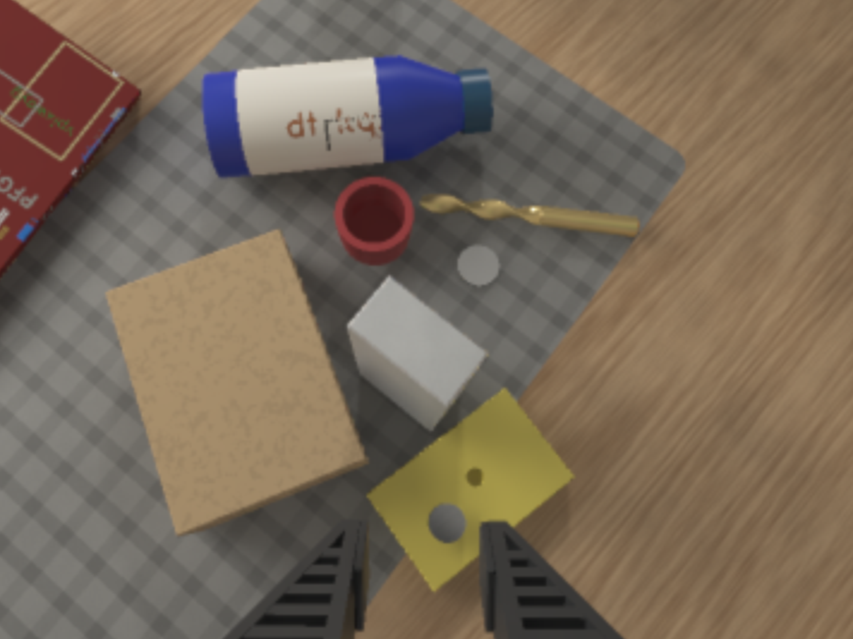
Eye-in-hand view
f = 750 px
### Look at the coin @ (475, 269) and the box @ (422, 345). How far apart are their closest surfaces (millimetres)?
~43 mm.

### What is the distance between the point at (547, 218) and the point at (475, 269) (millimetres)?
~42 mm.

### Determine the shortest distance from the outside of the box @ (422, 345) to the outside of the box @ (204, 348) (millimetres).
~10 mm.

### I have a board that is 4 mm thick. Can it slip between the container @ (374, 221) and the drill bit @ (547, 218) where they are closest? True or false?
True.

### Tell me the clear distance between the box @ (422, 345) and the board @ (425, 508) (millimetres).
~5 mm.

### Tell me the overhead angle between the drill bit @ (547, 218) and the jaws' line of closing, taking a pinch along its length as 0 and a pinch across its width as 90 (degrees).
~7 degrees.

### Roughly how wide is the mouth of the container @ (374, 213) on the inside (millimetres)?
~28 mm.

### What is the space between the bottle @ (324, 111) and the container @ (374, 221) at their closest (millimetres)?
~10 mm.

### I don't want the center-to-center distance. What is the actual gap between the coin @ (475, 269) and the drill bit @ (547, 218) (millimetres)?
~13 mm.

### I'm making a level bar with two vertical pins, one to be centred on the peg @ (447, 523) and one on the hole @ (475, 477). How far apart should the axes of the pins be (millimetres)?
~22 mm.

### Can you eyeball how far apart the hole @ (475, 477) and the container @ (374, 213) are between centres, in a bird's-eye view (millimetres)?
~121 mm.

